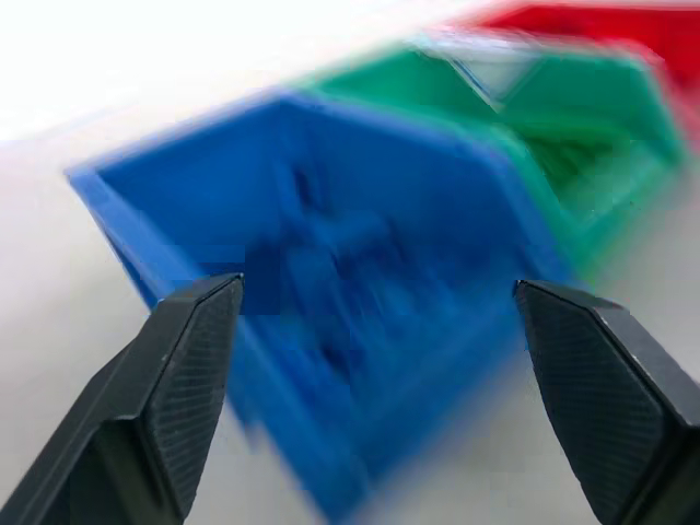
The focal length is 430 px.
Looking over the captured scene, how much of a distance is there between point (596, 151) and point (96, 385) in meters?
0.247

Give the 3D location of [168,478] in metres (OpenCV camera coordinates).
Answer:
(-0.026, 0.031, 0.062)

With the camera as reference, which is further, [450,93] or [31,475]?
[450,93]

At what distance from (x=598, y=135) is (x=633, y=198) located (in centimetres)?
6.0

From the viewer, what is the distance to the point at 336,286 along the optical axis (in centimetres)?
19.1

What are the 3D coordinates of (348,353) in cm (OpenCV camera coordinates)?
(-0.1, 3.4, 16.2)

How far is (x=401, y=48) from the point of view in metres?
0.253

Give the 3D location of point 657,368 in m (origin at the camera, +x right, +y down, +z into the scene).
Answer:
(0.045, 0.015, 0.062)

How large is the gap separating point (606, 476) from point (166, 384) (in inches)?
2.75

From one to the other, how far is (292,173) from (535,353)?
0.170m

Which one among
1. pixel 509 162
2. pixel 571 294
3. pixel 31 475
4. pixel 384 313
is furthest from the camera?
pixel 384 313

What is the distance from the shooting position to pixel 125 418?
0.182ft

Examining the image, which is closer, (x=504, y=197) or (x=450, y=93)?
(x=504, y=197)

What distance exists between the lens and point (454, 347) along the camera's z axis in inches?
4.57

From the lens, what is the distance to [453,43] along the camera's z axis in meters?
0.264

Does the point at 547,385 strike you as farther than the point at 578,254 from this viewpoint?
No

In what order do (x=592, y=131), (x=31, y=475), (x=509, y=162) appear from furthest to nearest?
(x=592, y=131) → (x=509, y=162) → (x=31, y=475)

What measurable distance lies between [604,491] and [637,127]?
8.04 inches

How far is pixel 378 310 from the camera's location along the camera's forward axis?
0.178m

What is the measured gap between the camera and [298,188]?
233 millimetres

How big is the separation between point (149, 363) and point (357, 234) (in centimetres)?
14.4

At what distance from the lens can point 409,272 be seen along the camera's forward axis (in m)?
0.192

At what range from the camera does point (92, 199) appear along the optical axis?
169 mm
